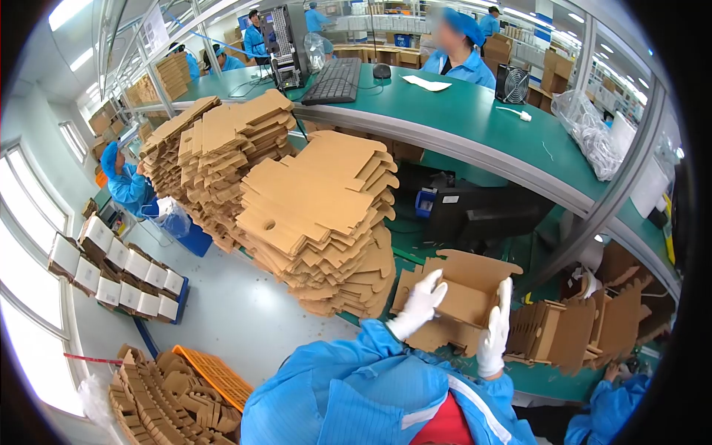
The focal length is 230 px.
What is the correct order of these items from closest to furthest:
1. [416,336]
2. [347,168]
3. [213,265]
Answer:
1. [347,168]
2. [416,336]
3. [213,265]

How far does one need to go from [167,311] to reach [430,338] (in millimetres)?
1848

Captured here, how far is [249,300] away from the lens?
5.254 ft

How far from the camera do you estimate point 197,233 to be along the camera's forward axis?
6.112 feet

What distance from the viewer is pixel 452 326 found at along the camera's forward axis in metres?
0.537

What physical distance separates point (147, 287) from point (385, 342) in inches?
68.74

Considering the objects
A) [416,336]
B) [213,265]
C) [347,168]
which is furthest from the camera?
[213,265]

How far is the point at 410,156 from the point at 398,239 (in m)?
0.489

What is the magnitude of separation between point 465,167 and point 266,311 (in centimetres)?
161.3

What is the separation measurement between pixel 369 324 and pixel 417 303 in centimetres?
9.7

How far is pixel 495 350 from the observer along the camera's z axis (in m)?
0.281

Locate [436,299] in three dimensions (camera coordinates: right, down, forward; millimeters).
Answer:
(182, 158, 389)

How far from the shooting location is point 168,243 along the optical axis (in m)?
1.947

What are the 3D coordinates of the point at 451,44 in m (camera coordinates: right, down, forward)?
(0.559, -0.868, 0.805)

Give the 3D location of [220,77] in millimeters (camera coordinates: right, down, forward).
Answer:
(-911, -1057, 1315)

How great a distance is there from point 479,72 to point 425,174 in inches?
24.33

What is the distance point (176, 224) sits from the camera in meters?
1.456

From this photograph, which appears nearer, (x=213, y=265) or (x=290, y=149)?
(x=290, y=149)

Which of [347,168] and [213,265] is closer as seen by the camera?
[347,168]

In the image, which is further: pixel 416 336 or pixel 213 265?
pixel 213 265

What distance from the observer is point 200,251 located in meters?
1.852

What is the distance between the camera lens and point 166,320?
1.326 meters

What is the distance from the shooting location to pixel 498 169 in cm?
39.9
